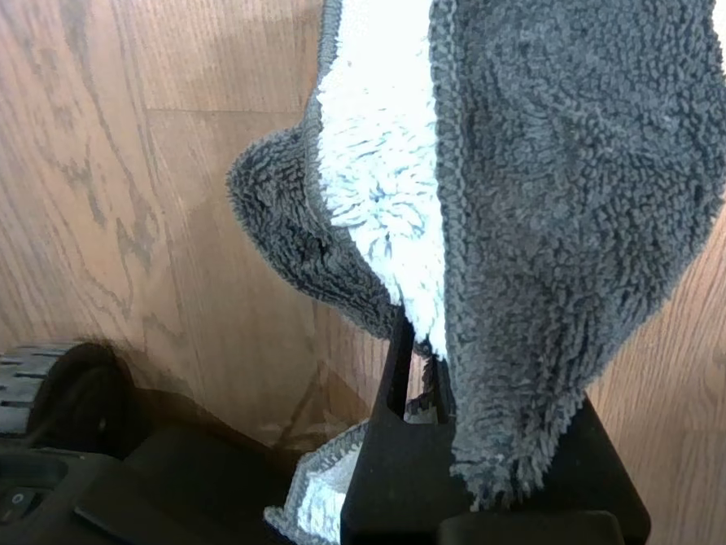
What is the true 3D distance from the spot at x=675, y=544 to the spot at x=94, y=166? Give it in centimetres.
That's roughly 72.5 cm.

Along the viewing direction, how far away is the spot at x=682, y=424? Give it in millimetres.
Approximately 512 mm.

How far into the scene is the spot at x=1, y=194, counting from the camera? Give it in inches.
19.5 in, roughly.

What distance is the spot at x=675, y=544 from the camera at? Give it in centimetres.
Roughly 57.0 cm from the viewpoint.

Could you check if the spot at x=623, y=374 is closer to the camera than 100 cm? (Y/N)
Y

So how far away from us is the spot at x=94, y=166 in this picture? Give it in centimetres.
Roughly 47.6 cm from the viewpoint.

